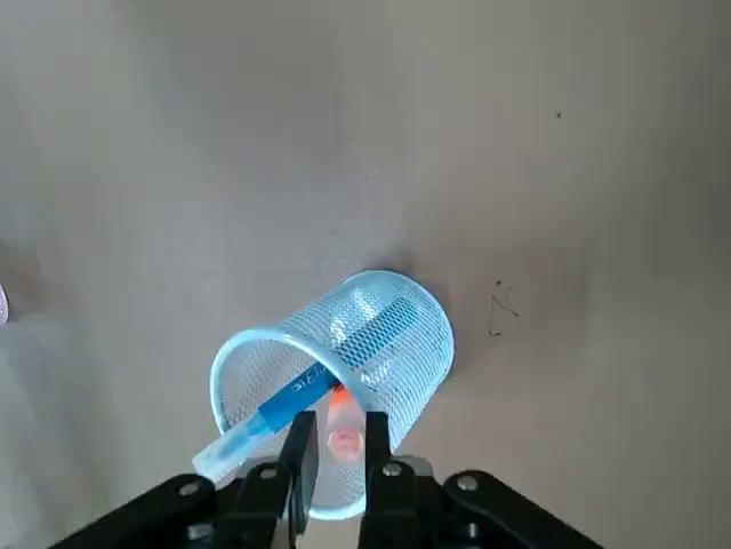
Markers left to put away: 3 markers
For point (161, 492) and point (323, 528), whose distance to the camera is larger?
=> point (323, 528)
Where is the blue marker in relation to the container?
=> The blue marker is inside the container, with its clear-capped end sticking out of the opening.
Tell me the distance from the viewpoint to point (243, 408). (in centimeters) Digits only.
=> 21.2
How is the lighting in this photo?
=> The lighting is soft and rather dim, with faint, diffuse shadows on the surface.
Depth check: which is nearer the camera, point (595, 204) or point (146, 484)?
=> point (595, 204)
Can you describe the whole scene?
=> A light blue mesh cup is tilted on a plain greyish surface, holding a blue marker and an item with an orange part and a translucent end. Black gripper jaws reach in from the bottom edge, and a few small dark marks are visible on the surface to the right.
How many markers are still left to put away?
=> There are 3 markers left to put away.
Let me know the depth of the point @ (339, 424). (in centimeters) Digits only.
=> 17.9
